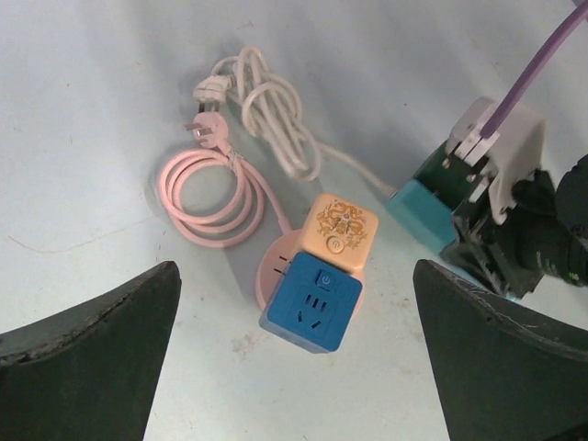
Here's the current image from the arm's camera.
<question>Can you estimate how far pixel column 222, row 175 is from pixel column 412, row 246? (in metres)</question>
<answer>0.218</answer>
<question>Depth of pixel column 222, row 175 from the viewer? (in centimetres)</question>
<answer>41.5</answer>
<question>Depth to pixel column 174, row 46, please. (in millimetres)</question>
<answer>463</answer>
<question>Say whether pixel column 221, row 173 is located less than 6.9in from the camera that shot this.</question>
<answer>Nope.</answer>
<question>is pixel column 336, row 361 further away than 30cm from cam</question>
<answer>Yep.</answer>
